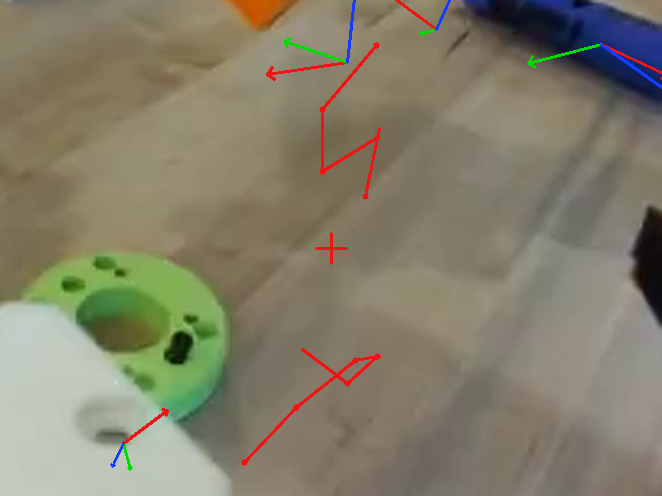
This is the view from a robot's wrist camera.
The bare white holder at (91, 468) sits 99 millimetres from the camera.
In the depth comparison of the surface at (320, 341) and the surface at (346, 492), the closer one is the surface at (346, 492).
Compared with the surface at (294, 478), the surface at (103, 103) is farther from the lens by 169 millimetres.
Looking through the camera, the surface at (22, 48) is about 543 millimetres away.
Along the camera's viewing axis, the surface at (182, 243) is 433 millimetres out.
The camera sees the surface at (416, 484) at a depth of 353 millimetres.
